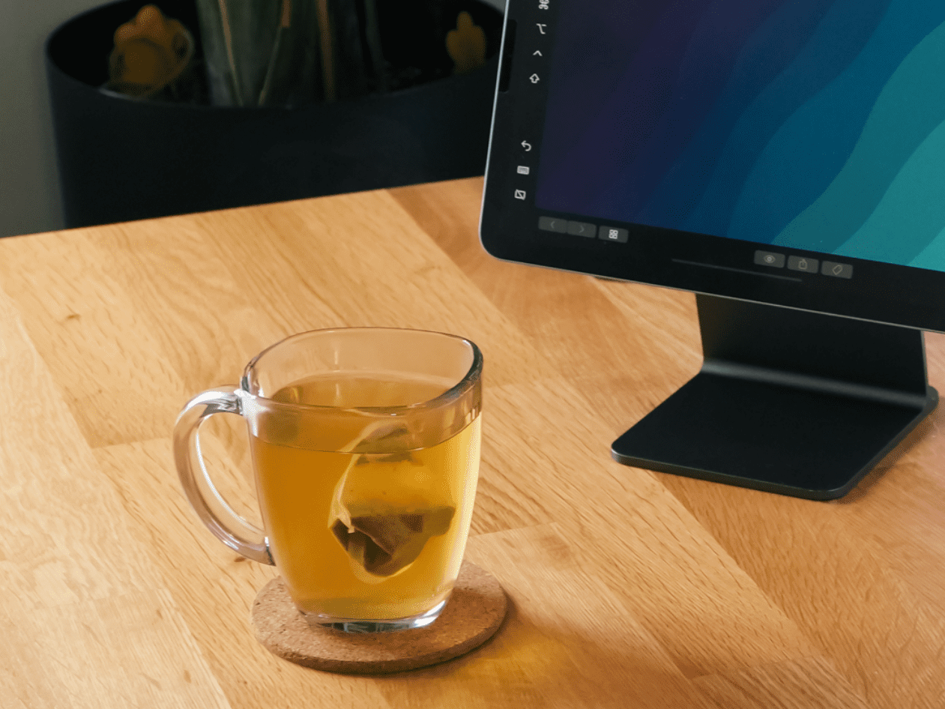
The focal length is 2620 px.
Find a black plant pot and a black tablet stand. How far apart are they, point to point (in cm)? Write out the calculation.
Black plant pot: pixel (262, 139), depth: about 189.4 cm
Black tablet stand: pixel (785, 400), depth: about 114.1 cm
Difference in the image plane: about 41.2 cm
Depth difference = 189.4 - 114.1 = 75.3 cm
Total distance = sqrt(difference in the image plane^2 + depth difference^2) = sqrt(41.2^2 + 75.3^2) = 85.8 cm
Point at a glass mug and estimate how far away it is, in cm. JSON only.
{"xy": [352, 469], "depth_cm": 95.7}
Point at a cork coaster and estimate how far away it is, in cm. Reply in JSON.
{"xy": [382, 647], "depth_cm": 96.8}
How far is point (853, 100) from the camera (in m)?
1.088
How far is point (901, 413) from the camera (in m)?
1.130
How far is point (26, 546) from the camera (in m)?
1.019
